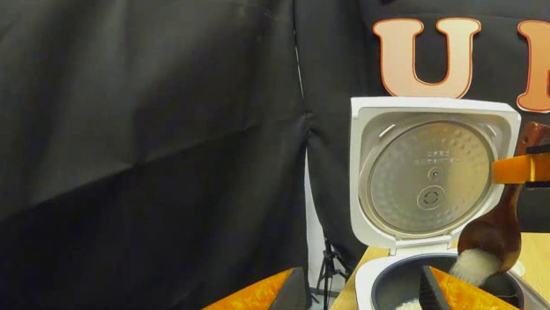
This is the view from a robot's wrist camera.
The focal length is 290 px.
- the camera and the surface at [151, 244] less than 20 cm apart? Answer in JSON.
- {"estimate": false}
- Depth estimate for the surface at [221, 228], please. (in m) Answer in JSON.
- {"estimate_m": 0.730}
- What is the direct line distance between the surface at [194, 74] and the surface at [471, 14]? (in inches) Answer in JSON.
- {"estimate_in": 30.6}
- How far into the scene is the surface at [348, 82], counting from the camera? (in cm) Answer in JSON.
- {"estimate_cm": 90.8}
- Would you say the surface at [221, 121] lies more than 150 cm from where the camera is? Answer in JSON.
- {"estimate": false}
